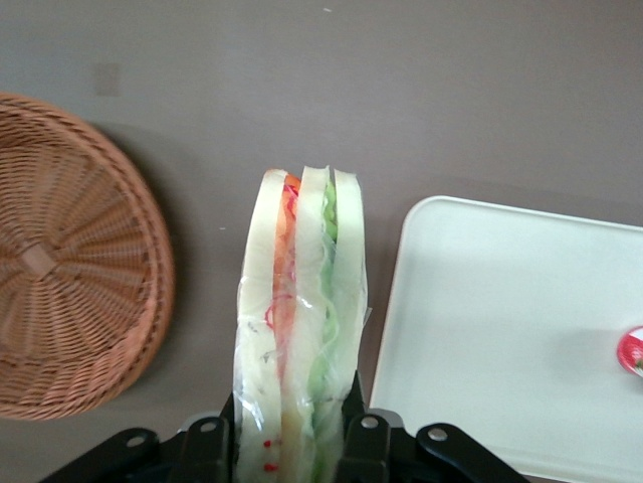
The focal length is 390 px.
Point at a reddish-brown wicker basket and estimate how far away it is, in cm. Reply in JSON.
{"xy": [87, 269], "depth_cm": 38.0}
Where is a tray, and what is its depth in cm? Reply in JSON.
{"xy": [514, 302], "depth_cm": 37.4}
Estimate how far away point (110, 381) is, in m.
0.35
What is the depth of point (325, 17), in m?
0.35
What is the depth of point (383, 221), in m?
0.37
